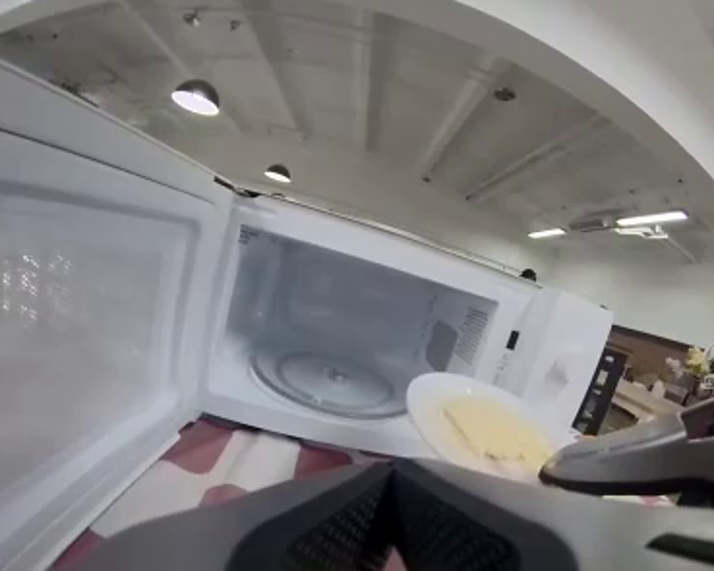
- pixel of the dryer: no dryer in view
- lens-to-plate at pixel 478,420 distance: 0.177 m
